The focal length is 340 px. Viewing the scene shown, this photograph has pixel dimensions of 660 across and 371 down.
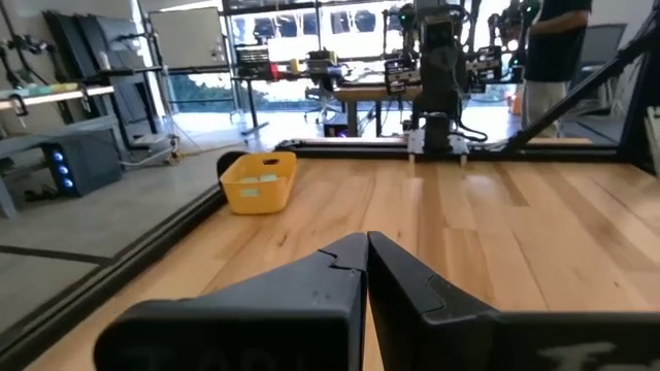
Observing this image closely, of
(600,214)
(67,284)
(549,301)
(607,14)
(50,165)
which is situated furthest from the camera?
(607,14)

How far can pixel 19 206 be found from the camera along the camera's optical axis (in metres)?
2.754

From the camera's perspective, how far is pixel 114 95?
346.3 centimetres

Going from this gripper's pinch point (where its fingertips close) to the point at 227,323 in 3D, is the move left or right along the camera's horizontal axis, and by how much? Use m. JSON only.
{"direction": "left", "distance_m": 0.021}

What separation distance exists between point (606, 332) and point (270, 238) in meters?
0.443

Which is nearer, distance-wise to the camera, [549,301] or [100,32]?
[549,301]

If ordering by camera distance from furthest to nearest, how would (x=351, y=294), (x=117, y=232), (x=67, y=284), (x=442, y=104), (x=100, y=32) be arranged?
(x=100, y=32), (x=117, y=232), (x=67, y=284), (x=442, y=104), (x=351, y=294)

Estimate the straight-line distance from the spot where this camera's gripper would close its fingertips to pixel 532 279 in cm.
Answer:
32.3

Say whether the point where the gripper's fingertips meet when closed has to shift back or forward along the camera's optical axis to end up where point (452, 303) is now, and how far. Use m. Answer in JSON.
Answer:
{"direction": "back", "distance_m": 0.048}

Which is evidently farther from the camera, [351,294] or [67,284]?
[67,284]

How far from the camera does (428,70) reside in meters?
0.509

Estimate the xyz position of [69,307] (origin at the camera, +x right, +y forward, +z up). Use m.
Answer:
(-0.263, 0.330, -0.118)

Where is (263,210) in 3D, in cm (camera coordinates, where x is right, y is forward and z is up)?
(-11.0, 52.6, -3.4)

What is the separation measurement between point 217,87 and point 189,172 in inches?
70.89

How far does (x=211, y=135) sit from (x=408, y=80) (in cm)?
415.9

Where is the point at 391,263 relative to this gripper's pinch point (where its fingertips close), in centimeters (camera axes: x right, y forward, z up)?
(0.4, -2.9, 0.1)

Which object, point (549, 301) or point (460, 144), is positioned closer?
point (549, 301)

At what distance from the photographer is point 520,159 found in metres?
0.680

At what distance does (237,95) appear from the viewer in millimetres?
4543

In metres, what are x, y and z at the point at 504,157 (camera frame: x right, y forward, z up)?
(0.353, 0.686, 0.066)

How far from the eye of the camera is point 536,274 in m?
0.359

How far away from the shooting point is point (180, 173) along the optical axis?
128.05 inches

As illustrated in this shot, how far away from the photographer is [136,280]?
388mm

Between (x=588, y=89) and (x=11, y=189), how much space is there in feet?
13.014

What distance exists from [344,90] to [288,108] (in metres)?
2.746

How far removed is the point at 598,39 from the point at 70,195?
15.445 feet

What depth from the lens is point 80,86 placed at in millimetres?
2860
